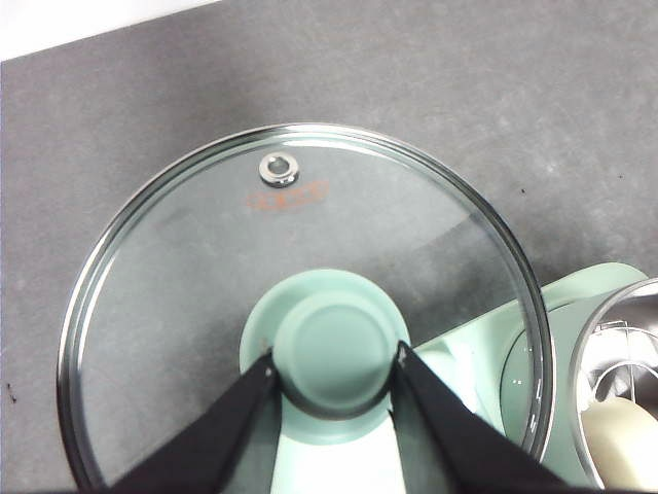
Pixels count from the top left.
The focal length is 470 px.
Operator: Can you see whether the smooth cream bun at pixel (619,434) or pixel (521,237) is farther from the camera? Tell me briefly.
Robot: Pixel (521,237) is the farther one.
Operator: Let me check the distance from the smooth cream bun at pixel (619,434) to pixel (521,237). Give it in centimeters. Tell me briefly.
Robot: Around 19.7 centimetres, point to point.
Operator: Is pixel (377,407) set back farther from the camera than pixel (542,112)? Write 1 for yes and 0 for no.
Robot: 0
